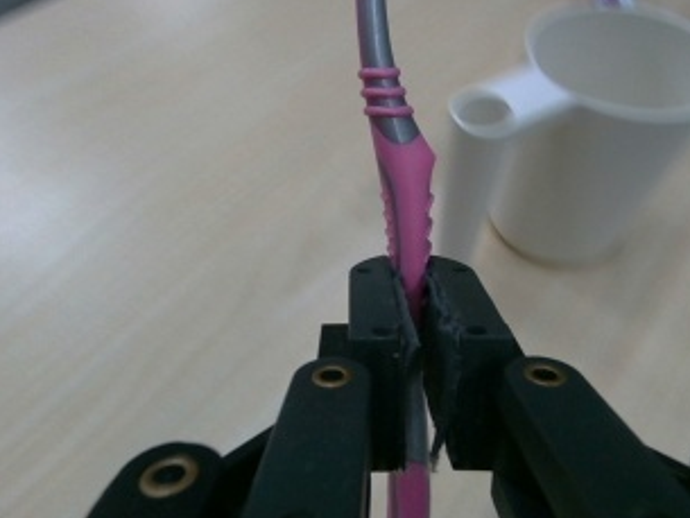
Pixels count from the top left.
the cup near column 602, row 127 distance from lens:
17.4 cm
viewer distance to point column 254, row 102:
33.2 cm
larger camera distance point column 148, row 62 or point column 311, row 148:
point column 148, row 62
camera range to point column 566, row 421:
5.9 cm
